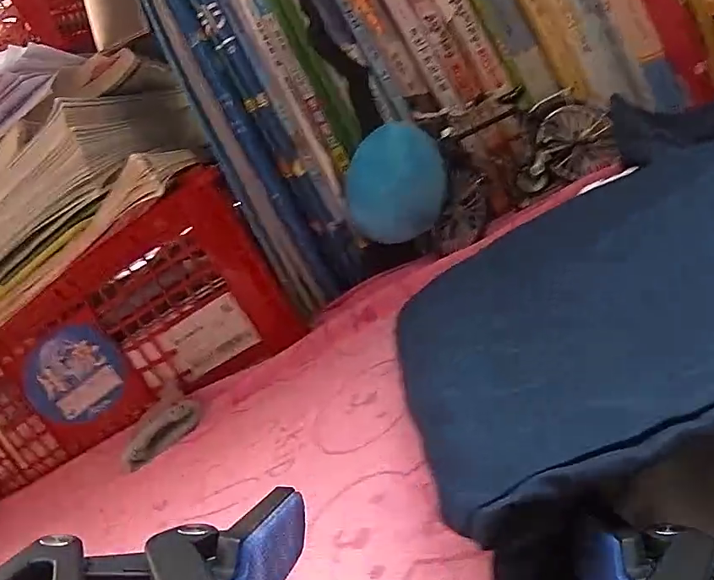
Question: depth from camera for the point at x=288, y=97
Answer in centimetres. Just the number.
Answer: 41.5

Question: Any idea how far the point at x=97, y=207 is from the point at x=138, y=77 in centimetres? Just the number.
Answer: 12.7

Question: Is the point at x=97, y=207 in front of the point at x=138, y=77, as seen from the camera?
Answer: yep

